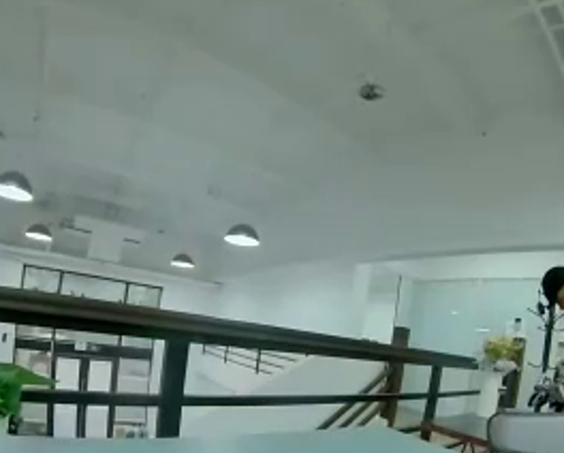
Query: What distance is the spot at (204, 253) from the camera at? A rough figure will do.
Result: It's roughly 641 cm from the lens.
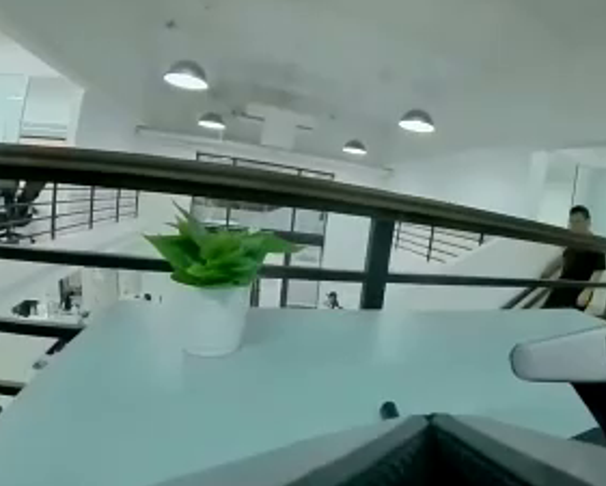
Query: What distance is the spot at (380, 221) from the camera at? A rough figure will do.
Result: It's roughly 87 cm from the lens.
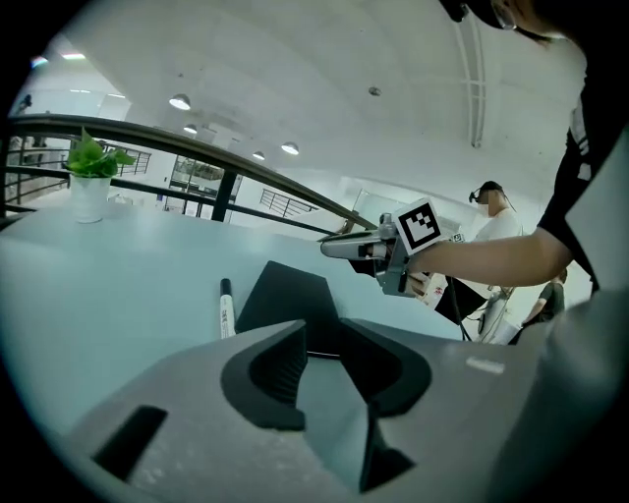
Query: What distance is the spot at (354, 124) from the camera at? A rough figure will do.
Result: It's roughly 328 cm from the lens.
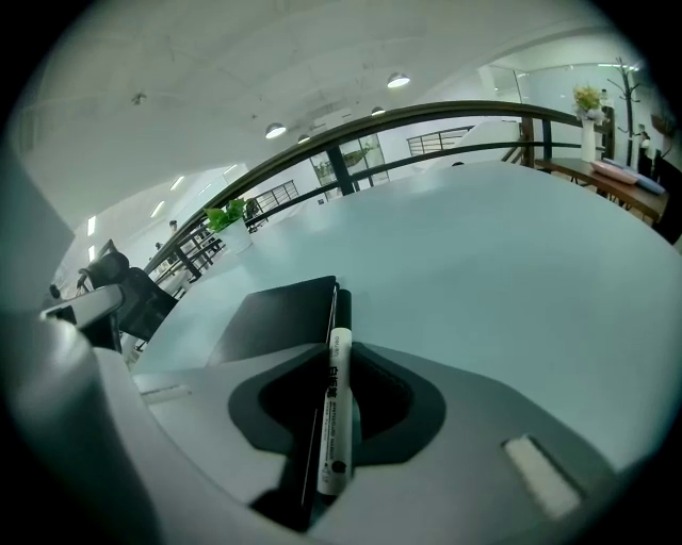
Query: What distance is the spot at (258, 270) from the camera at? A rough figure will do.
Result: It's roughly 32 cm from the lens.
